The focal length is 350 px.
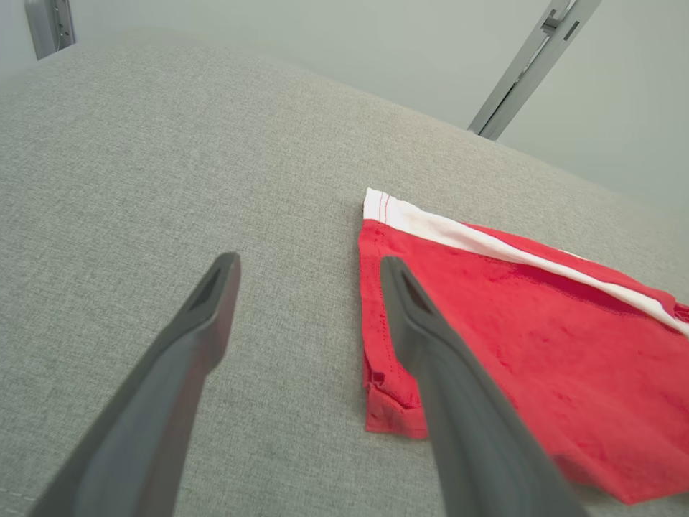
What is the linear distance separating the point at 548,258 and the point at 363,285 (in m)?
0.153

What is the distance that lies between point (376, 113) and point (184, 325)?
385 mm

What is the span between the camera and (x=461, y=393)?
7.1 centimetres

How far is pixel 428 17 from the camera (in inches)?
26.73

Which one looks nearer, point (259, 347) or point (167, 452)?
point (167, 452)

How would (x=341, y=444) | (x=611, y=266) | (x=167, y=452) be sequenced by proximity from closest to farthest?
(x=167, y=452) < (x=341, y=444) < (x=611, y=266)

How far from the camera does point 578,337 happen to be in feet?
0.854

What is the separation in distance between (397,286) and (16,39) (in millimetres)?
908

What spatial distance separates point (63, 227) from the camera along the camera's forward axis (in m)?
0.185

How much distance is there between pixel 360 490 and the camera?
0.580 ft

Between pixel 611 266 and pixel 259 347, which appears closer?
pixel 259 347

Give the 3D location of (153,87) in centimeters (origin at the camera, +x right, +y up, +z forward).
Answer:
(-17.5, 15.8, 29.5)

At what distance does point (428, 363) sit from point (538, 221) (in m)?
0.332

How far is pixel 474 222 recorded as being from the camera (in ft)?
1.053

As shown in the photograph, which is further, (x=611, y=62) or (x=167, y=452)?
(x=611, y=62)

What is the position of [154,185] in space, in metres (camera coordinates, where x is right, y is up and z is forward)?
(-0.131, 0.051, 0.224)

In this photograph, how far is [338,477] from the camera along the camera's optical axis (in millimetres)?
175

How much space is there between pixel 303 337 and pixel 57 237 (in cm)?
15.5

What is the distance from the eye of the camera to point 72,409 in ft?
0.473

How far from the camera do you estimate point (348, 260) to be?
0.245m

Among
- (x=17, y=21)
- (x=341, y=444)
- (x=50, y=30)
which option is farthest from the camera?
(x=50, y=30)

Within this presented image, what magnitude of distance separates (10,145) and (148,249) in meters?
0.135

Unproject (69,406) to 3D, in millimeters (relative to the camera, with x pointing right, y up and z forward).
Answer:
(-125, -69, 144)
